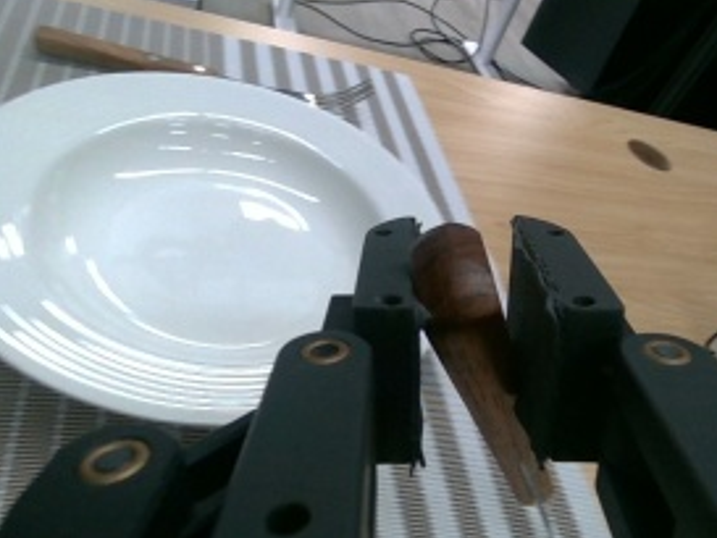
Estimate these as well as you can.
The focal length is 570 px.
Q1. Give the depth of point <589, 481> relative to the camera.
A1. Roughly 252 mm from the viewpoint.

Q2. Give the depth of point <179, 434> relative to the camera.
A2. Roughly 221 mm from the viewpoint.

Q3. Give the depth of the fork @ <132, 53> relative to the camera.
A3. Roughly 367 mm from the viewpoint.

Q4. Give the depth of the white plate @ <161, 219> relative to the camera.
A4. Roughly 282 mm from the viewpoint.

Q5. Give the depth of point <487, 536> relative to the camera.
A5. Roughly 222 mm from the viewpoint.

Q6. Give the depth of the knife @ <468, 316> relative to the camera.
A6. Roughly 88 mm from the viewpoint.

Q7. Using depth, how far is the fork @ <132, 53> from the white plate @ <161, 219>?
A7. Roughly 144 mm in a straight line.

